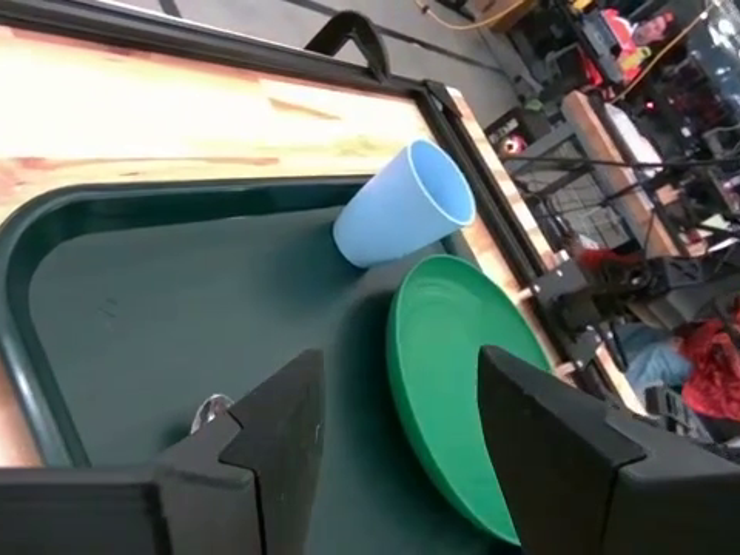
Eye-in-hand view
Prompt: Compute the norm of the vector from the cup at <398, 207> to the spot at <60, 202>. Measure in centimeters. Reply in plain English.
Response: I'd say 21.8 centimetres.

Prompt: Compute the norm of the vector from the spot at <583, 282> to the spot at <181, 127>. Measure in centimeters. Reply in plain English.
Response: I'd say 52.4 centimetres.

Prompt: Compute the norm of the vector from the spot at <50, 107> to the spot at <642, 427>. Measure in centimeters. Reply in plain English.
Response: I'd say 34.6 centimetres.

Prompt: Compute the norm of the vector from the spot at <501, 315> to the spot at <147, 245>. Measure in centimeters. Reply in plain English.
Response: I'd say 35.4 centimetres.

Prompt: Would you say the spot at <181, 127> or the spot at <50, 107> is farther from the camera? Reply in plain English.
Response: The spot at <181, 127> sits farther back.

